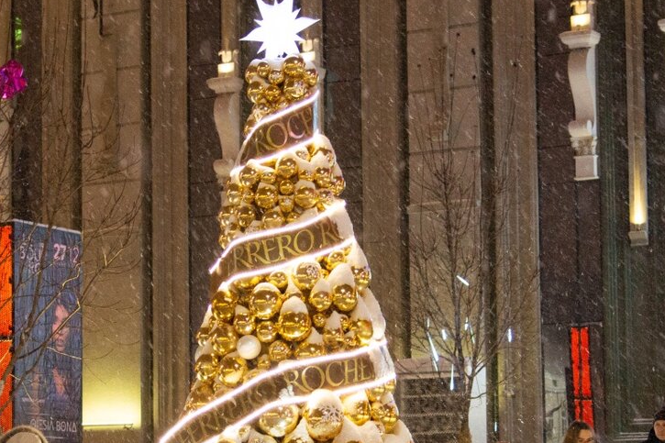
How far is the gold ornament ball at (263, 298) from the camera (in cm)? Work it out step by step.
Opposite edges: (266, 281), (266, 319)
Actual size ≈ 22.3 cm
Apparent size = 319 - 281 = 38 px
Focal length ≈ 1610 px
Distance from the camera = focal length * actual size / apparent size = 1610 * 22.3 / 38 = 944.8 cm
